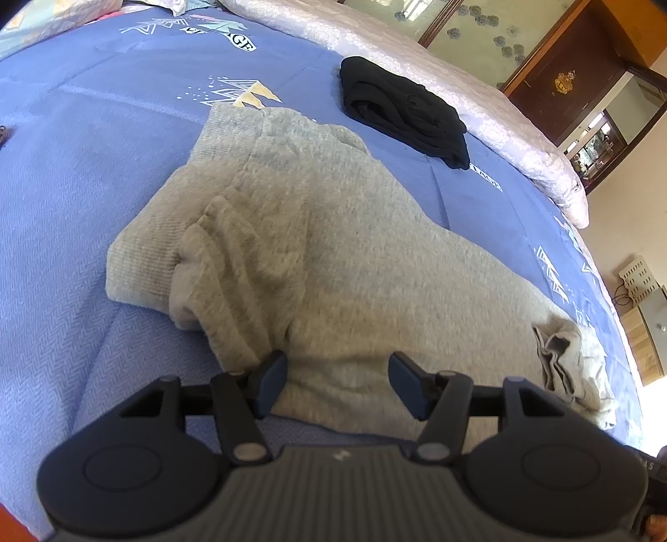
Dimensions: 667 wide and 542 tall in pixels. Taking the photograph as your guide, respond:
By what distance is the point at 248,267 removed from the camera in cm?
14.4

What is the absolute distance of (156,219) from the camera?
131 mm

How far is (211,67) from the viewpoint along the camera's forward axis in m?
0.316

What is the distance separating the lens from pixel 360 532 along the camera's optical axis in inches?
1.58

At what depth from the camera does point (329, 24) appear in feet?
2.078

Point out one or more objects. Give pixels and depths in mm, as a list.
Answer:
- grey pants [316,249]: 186 mm

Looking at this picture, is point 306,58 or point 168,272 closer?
point 168,272

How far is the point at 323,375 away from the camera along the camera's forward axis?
15.6 centimetres

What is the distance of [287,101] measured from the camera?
34.7 centimetres

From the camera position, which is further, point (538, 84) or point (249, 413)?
point (538, 84)

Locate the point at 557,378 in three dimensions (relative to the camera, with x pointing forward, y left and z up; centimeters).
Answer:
(25.5, -22.3, -9.0)

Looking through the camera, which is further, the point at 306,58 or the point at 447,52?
the point at 447,52

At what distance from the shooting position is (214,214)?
13.8cm

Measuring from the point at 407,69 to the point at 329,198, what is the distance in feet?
2.412

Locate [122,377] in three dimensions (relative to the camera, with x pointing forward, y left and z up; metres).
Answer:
(0.113, 0.099, -0.040)

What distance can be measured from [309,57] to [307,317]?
636 mm

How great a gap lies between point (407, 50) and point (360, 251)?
1.097 metres

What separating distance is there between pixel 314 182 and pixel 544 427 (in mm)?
188
